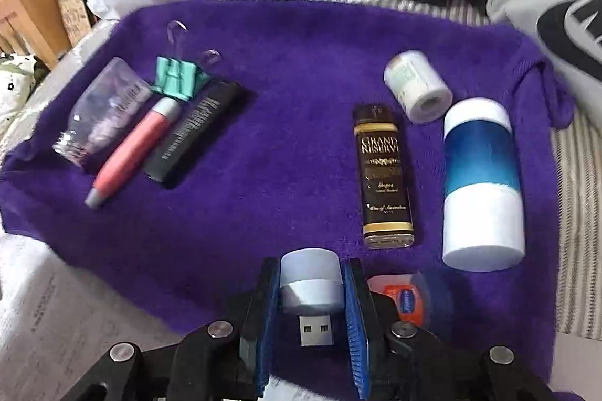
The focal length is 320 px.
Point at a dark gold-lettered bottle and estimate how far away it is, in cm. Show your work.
Pixel: (384, 179)
Opposite edges: (359, 178), (405, 174)
Apparent span = sqrt((405 - 359)^2 + (178 - 174)^2) = 46 px
Actual span: about 2.2 cm
Depth = focal length * actual span / apparent span = 320 * 2.2 / 46 = 15.3 cm
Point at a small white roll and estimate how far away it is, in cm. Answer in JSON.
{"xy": [418, 87], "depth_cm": 15.6}
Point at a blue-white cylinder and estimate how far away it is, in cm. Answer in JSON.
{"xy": [481, 186], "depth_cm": 11.6}
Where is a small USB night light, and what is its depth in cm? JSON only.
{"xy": [309, 286], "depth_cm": 10.7}
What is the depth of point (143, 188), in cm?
17.6
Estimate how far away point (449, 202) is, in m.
0.13
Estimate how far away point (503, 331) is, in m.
0.10
